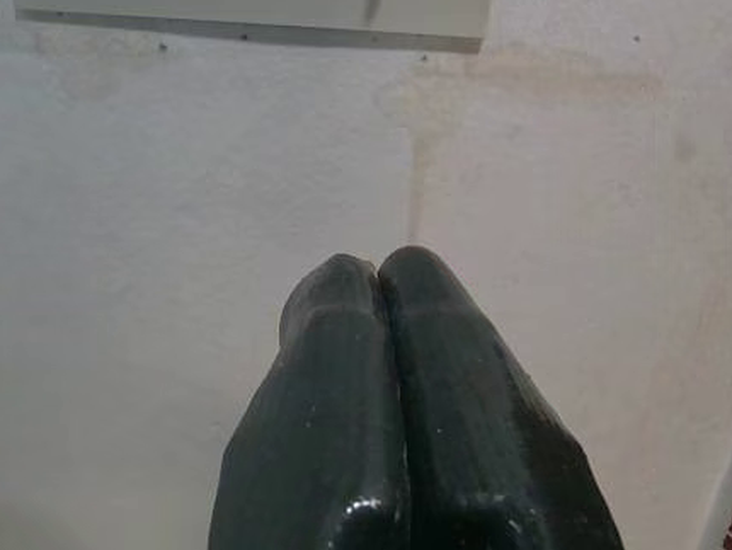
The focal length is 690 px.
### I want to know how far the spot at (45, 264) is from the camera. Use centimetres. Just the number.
50.7

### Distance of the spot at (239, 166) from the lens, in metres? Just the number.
0.476

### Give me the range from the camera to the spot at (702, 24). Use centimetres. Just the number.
45.2

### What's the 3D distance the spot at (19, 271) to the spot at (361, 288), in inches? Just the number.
19.7

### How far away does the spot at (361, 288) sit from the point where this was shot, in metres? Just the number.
0.082

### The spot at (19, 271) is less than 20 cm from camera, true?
No

